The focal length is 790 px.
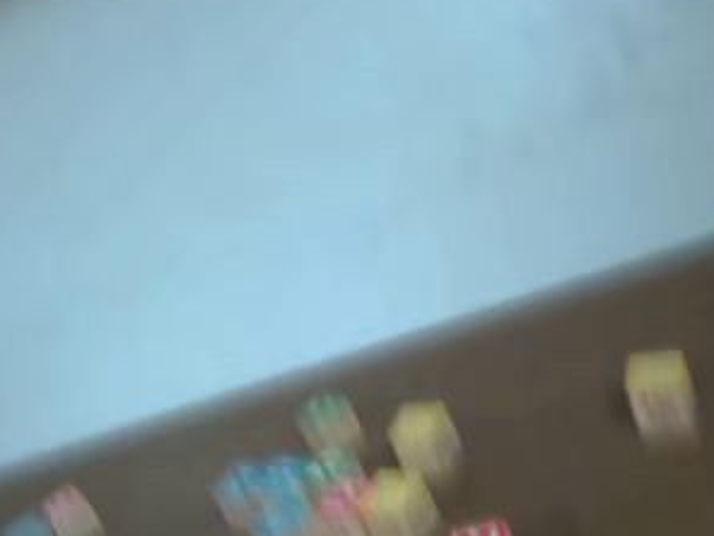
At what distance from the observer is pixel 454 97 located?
23.68 inches

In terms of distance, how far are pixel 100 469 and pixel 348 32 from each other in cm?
42.2

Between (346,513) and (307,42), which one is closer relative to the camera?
(346,513)

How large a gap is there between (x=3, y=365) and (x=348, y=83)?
0.411 m

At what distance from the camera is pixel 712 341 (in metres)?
0.502

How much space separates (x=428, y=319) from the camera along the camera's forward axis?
0.674 meters

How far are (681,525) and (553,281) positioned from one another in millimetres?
297

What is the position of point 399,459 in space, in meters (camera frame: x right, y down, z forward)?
(0.028, 0.128, 0.520)

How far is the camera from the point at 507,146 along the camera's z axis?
0.613m

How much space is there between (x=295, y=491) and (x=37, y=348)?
34.7 cm

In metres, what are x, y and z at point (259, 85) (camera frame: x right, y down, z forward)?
(-0.075, -0.141, 0.607)

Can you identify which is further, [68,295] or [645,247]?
[68,295]

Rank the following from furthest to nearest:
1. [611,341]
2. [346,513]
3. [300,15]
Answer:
[300,15], [611,341], [346,513]

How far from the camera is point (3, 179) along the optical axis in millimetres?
649

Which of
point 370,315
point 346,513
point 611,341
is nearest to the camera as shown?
point 346,513

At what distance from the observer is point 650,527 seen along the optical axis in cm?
38.6

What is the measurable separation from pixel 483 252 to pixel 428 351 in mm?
94

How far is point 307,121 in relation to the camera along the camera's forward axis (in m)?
0.616

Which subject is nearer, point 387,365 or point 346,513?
point 346,513

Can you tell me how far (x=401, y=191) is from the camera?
24.90 inches

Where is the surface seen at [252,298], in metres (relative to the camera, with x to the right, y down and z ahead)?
(-0.090, 0.026, 0.676)

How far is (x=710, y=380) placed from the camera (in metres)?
0.469

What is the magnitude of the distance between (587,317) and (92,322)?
42.1 centimetres
